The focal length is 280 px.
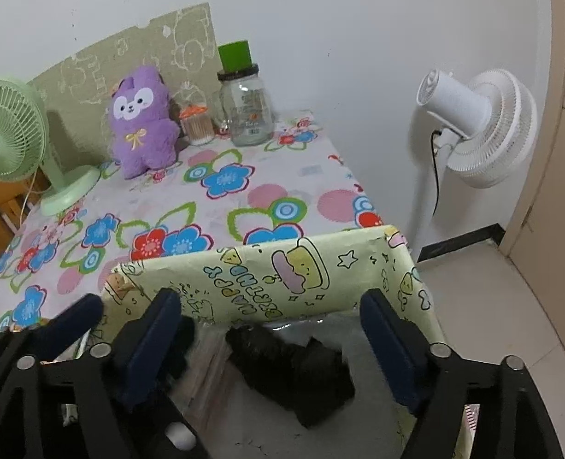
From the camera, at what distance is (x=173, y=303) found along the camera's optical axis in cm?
10.5

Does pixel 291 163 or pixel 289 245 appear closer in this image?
pixel 289 245

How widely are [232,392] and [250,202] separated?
246mm

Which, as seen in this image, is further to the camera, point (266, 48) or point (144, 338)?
point (266, 48)

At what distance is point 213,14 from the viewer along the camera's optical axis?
437 mm

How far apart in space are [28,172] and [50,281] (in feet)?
0.812

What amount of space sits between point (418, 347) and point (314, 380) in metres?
0.134

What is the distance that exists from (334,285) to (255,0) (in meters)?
0.556

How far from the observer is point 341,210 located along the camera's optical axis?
33.8 cm

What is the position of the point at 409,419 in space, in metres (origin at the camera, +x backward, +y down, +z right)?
(-0.140, 0.123, 0.083)

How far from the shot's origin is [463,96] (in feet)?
1.466

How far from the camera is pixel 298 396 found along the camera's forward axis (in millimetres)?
184

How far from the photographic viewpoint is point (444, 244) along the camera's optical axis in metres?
1.096

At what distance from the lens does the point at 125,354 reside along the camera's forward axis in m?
0.070

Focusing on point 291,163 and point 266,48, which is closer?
point 291,163

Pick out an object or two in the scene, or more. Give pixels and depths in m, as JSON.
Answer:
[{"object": "box", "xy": [272, 271], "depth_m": 0.181}, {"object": "white floor fan", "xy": [479, 124], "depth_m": 0.464}, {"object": "crumpled black plastic bag", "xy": [295, 373], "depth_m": 0.187}]

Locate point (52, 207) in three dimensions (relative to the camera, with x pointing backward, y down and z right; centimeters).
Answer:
(-45.8, -4.2, -48.9)

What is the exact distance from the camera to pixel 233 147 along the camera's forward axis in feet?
1.672
